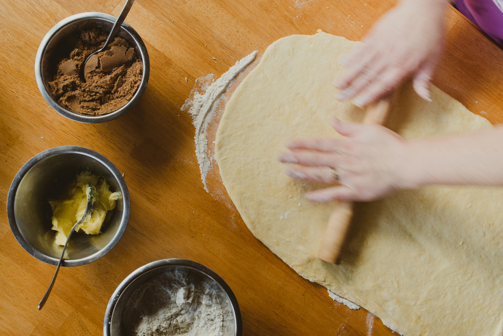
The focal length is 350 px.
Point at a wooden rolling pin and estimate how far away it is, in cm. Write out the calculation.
Pixel: (347, 207)
Endpoints: (326, 260), (387, 95)
Apparent size = sqrt((387 - 326)^2 + (260 - 95)^2) = 176 px
True size ≈ 23.9 cm
Distance = focal length * true size / apparent size = 350 * 23.9 / 176 = 47.5 cm
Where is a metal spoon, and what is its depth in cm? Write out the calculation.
Pixel: (64, 248)
Endpoints: (38, 309), (91, 187)
Apparent size = sqrt((91 - 38)^2 + (309 - 187)^2) = 133 px
True size ≈ 17.9 cm
Distance = focal length * true size / apparent size = 350 * 17.9 / 133 = 47.1 cm
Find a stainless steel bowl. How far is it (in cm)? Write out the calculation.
Pixel: (50, 187)
Endpoints: (31, 159), (97, 257)
Apparent size = sqrt((97 - 31)^2 + (257 - 159)^2) = 118 px
True size ≈ 15.9 cm
Distance = focal length * true size / apparent size = 350 * 15.9 / 118 = 47.2 cm
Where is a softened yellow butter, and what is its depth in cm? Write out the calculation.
Pixel: (78, 204)
Endpoints: (55, 241), (106, 182)
Apparent size = sqrt((106 - 55)^2 + (241 - 182)^2) = 78 px
True size ≈ 10.7 cm
Distance = focal length * true size / apparent size = 350 * 10.7 / 78 = 48.0 cm
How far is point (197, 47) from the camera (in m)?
0.537
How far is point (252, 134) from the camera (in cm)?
51.8
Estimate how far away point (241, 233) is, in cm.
53.6
